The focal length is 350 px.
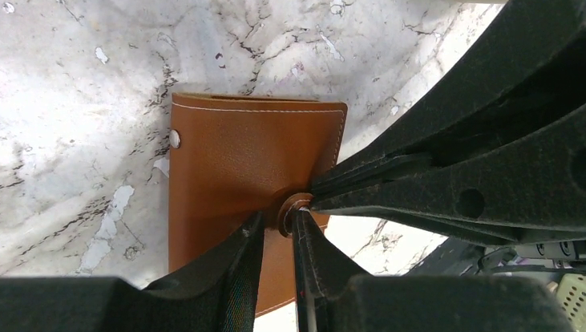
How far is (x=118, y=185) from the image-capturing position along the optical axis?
0.413 ft

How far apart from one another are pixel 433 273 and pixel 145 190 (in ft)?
0.925

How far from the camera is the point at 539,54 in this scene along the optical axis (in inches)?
2.68

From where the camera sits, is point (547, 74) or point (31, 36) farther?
point (31, 36)

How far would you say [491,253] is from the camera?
0.352 m

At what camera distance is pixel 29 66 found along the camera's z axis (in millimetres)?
100

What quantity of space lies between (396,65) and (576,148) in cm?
14.2

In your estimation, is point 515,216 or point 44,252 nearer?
point 515,216

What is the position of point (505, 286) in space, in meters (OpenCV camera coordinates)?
(0.021, 0.012, 0.033)

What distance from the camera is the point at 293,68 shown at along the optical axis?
15.3 cm

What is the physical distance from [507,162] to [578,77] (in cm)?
2.2

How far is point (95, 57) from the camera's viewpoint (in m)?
0.109

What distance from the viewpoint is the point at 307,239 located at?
4.18 inches

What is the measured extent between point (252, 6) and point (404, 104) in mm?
113

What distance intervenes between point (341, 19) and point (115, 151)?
4.37 inches

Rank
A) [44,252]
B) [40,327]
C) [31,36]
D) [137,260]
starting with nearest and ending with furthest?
[40,327]
[31,36]
[44,252]
[137,260]

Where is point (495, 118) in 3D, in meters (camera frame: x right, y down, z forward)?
(0.053, -0.012, 0.090)

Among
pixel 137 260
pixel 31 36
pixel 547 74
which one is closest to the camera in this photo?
pixel 547 74

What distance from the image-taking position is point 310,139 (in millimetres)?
150

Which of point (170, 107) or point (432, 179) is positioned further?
point (170, 107)

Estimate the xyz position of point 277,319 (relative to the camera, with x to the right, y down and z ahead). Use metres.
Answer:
(-0.009, 0.093, 0.208)

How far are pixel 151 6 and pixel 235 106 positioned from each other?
0.135 ft

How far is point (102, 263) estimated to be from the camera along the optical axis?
132 mm
